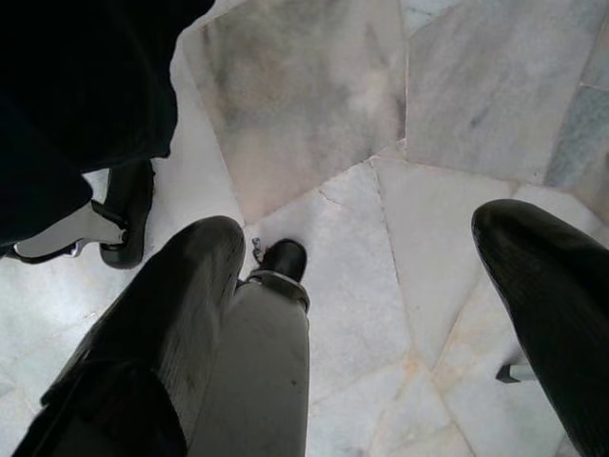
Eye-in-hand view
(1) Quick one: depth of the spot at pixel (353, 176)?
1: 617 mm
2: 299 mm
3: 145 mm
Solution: 1
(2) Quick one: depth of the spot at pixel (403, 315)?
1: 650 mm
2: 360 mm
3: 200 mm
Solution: 1
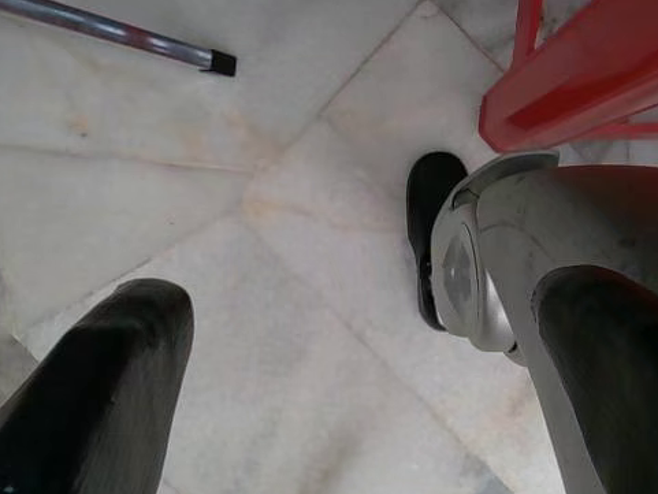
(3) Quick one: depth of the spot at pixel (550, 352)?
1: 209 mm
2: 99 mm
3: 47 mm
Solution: 2
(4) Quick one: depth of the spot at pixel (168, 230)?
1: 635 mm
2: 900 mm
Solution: 1
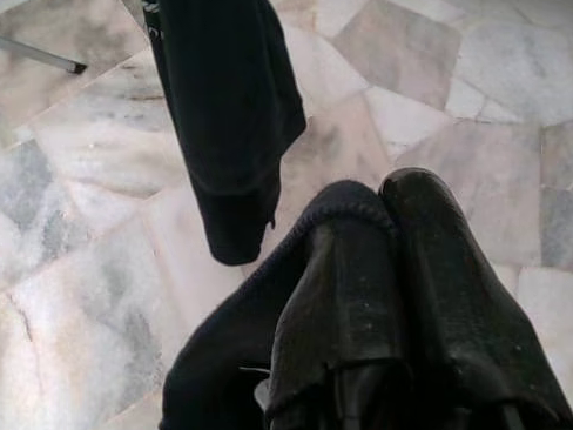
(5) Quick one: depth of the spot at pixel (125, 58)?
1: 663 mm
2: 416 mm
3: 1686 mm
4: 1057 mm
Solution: 4
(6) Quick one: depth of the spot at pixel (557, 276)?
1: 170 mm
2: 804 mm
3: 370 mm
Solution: 2
